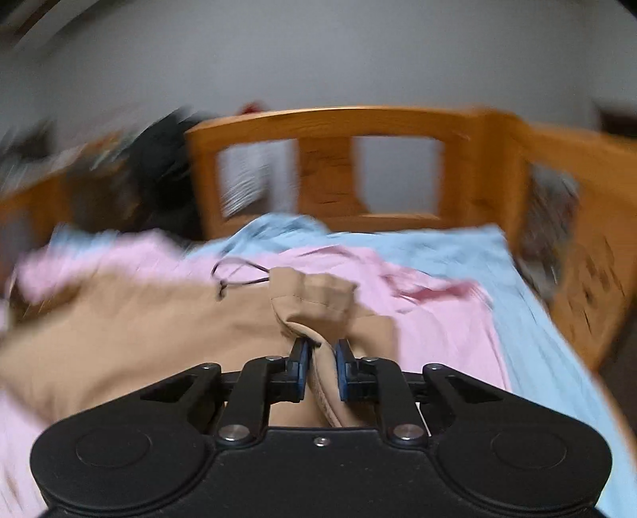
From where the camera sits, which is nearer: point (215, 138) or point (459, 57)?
point (215, 138)

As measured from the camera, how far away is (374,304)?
0.369 metres

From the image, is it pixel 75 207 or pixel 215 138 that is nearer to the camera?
pixel 215 138

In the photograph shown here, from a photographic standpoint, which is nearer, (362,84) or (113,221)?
(113,221)

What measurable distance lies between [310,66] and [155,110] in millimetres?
1324

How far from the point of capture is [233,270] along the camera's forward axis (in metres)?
0.451

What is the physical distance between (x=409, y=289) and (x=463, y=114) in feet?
1.109

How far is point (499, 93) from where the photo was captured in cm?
158.0

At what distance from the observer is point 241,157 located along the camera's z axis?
0.881 metres

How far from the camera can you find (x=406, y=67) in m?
1.613

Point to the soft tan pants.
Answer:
[159,327]

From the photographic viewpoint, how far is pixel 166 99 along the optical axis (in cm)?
185.0

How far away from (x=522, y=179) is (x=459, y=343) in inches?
12.47

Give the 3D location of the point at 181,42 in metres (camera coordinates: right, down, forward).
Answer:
(-1.131, -1.844, 1.597)

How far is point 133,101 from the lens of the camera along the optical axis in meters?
1.852

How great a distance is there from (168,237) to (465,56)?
2.146m

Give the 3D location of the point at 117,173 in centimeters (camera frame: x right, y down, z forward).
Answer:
(-76.2, -37.8, 85.3)

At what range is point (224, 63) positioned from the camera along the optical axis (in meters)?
1.694
